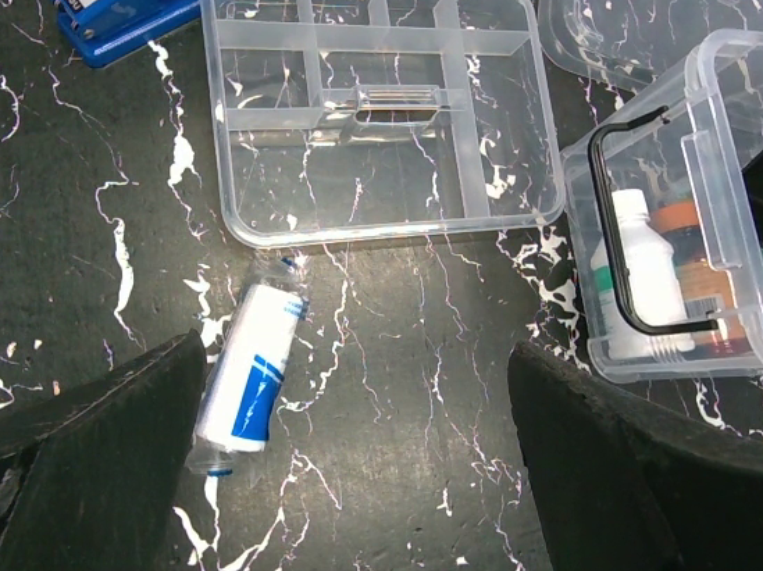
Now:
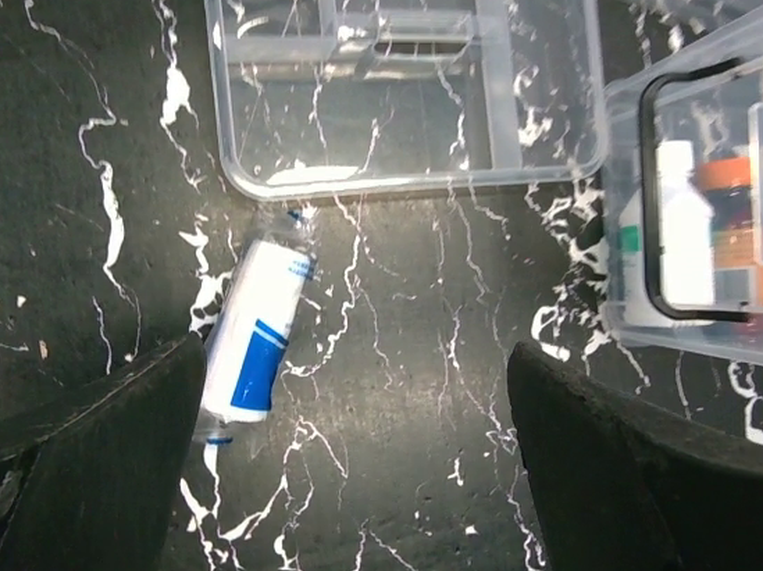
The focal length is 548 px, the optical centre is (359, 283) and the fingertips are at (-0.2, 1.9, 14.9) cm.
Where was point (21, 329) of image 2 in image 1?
[37, 370]
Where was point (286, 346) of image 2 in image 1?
[282, 381]
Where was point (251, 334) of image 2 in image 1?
[250, 368]
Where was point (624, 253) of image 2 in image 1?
[600, 293]
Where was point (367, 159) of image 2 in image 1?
[352, 212]
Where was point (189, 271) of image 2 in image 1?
[192, 315]
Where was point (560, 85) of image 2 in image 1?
[521, 146]
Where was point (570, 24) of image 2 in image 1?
[526, 94]
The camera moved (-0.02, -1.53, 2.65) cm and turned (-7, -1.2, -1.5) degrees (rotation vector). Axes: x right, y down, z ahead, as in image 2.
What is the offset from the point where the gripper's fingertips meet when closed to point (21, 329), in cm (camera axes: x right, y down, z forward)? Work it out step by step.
Match in image 1: (37, 370)
Lens distortion: small
With the camera's turn undone = (37, 370) rotated by (7, 1.2, 1.5) degrees = (54, 294)
Parallax in y = 294 - 329 = -35 px
Pixels from centre = 294 - 283 = 11 px
Depth = (focal length · move down - pixels from centre · move ahead) / parallax = (548 · (-1.53) - 11 · 2.65) / (-35) = (-838.44 - 29.15) / (-35) = -867.59 / (-35) = 24.8 cm
Right of the camera ≈ -15.5 cm
Down from the camera ≈ 2.2 cm
Offset = (right, down, depth) - fingertips = (-15.5, 2.2, 24.8) - (-0.2, 1.9, 14.9) = (-15.3, 0.3, 9.9) cm
Between the fingers? no
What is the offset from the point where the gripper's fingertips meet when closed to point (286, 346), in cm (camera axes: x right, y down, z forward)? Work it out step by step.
Match in image 1: (282, 381)
Lens distortion: small
With the camera's turn undone = (282, 381) rotated by (7, 1.2, 1.5) degrees = (293, 311)
Parallax in y = 311 - 346 = -35 px
Pixels from centre = 311 - 283 = 28 px
Depth = (focal length · move down - pixels from centre · move ahead) / parallax = (548 · (-1.53) - 28 · 2.65) / (-35) = (-838.44 - 74.2) / (-35) = -912.64 / (-35) = 26.1 cm
Right of the camera = (x - centre x) · depth / focal length = (286 - 359) · 26.1 / 548 = -3.5 cm
Down from the camera = (y - centre y) · depth / focal length = (346 - 283) · 26.1 / 548 = 3.0 cm
Offset = (right, down, depth) - fingertips = (-3.5, 3.0, 26.1) - (-0.2, 1.9, 14.9) = (-3.3, 1.1, 11.2) cm
Between the fingers? no
